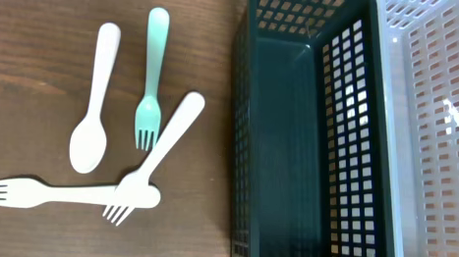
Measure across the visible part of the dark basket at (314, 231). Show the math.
True size ~ 13.2 cm
Edge pixels: (234, 164), (387, 159)
Size in the image = sqrt((387 - 234)**2 + (164 - 159)**2) = 153 px
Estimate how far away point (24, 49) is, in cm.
31.2
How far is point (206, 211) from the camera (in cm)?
32.8
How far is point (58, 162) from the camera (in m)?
0.305
